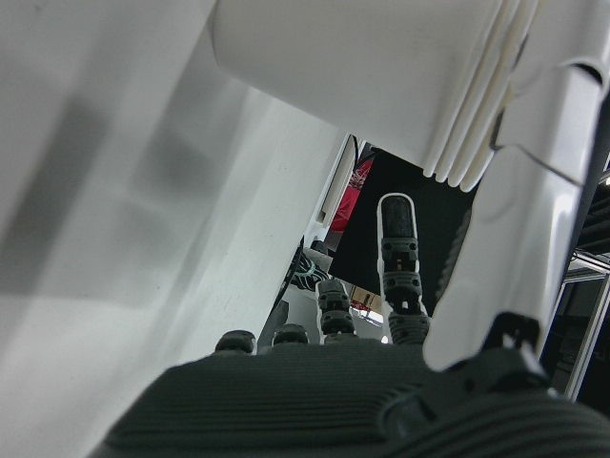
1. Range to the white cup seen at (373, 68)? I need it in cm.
That's 16.3 centimeters.
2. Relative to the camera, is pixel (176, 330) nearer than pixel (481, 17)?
no
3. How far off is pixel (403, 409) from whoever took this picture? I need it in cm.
Looks like 8.4 centimeters.
